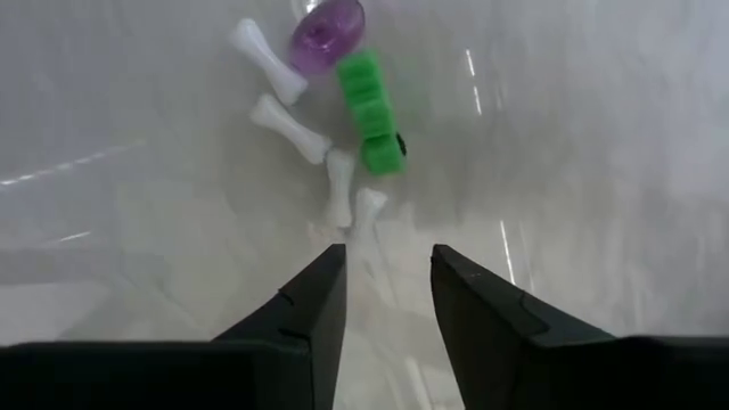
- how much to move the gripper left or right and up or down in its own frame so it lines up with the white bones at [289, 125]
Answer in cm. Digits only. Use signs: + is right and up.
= (-3.2, 3.8)
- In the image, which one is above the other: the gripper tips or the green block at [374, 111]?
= the green block at [374, 111]
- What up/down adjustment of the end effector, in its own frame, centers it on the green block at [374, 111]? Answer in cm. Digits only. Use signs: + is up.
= 4.4
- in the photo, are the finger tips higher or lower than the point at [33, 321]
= higher
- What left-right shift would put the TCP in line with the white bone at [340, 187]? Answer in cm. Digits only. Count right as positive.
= -1.8
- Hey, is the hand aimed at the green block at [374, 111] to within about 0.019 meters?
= no
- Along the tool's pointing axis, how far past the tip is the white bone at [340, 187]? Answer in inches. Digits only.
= 0.6
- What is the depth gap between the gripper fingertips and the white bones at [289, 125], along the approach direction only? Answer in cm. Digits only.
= 1.5
